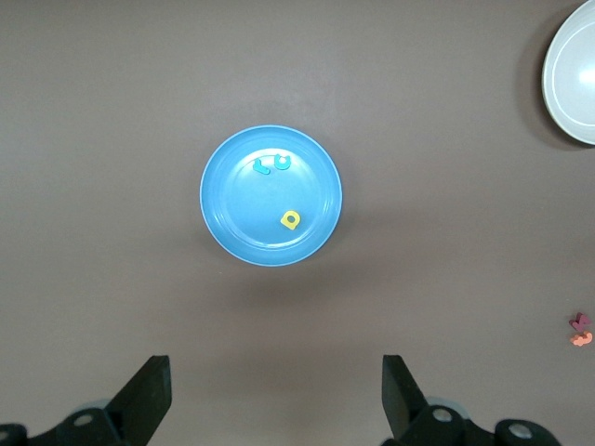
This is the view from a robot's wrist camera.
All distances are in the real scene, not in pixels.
The Euclidean distance from the point at (254, 347) to the point at (35, 289) measures 0.341 m.
The point at (313, 335) has a depth from the camera of 0.564 m.
In the real scene, the point at (116, 55) and the point at (313, 335) are separated by 0.490 m, point to point.
The depth at the point at (116, 55) is 0.481 m.
